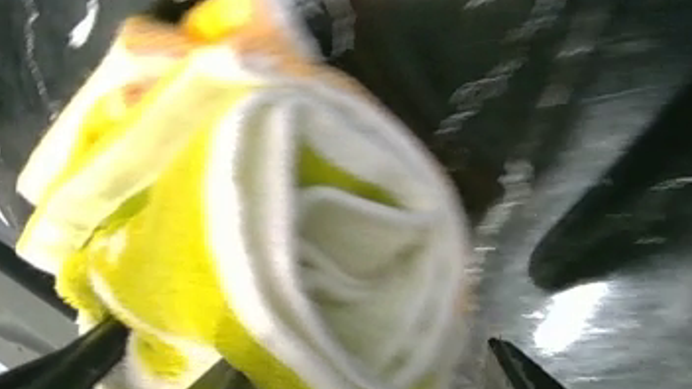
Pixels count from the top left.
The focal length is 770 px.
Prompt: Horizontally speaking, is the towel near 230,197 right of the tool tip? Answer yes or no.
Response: no

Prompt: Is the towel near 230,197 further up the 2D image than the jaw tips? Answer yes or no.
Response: yes

